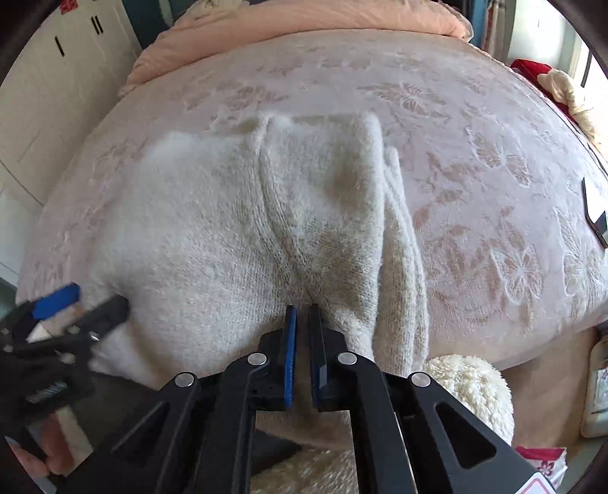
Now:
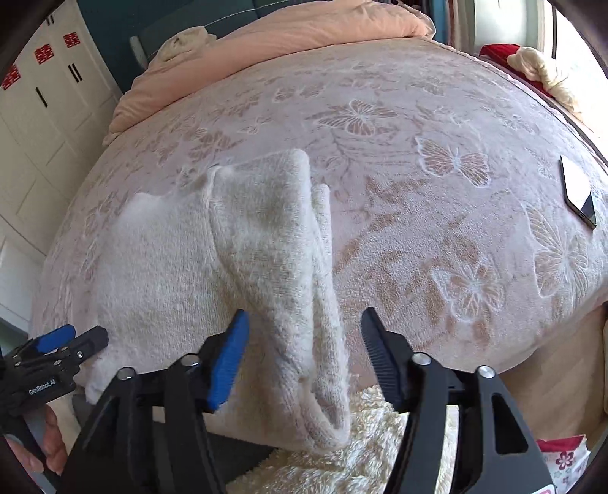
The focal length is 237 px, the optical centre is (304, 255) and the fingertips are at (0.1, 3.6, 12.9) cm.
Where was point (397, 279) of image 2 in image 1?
[464, 252]
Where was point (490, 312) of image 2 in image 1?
[532, 298]
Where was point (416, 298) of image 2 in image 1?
[479, 273]
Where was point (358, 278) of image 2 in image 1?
[429, 245]
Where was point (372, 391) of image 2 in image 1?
[438, 362]
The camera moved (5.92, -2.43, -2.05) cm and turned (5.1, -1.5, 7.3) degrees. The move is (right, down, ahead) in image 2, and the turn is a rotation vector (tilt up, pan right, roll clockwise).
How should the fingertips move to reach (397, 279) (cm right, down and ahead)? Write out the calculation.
Match in image 1: (464, 252)
Lens distortion: too large to triangulate
Depth ≈ 17.9 cm
Right of the camera ≈ 7.5 cm
Down from the camera ≈ 1.9 cm
From the fingertips = (right, down, depth) - fingertips = (7.5, 1.9, 17.9) - (0.1, 3.6, 12.9) = (7.4, -1.7, 5.0) cm
If I closed now, would that point be between the fingertips? no
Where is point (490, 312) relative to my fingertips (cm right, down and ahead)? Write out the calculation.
Match in image 1: (532, 298)
Lens distortion: too large to triangulate
Depth ≈ 14.6 cm
Right of the camera ≈ 15.4 cm
Down from the camera ≈ 4.7 cm
From the fingertips = (right, down, depth) - fingertips = (15.4, 4.7, 14.6) - (0.1, 3.6, 12.9) = (15.3, 1.1, 1.7) cm
If I closed now, would that point be between the fingertips? no
